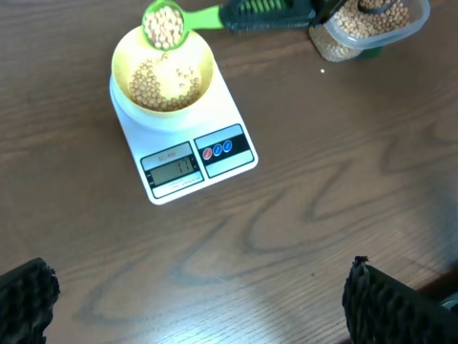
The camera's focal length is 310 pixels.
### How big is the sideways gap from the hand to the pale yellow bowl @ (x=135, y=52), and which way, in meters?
left: 0.08

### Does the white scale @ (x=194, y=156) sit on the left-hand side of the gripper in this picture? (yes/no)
Yes.

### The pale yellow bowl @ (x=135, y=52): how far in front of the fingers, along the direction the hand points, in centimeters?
33

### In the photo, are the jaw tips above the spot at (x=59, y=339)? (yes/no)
Yes.

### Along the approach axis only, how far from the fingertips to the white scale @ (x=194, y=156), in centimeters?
30

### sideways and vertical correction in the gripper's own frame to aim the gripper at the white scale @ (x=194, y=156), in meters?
left: 0.01; down: 0.08

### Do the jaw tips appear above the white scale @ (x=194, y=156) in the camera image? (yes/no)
No.

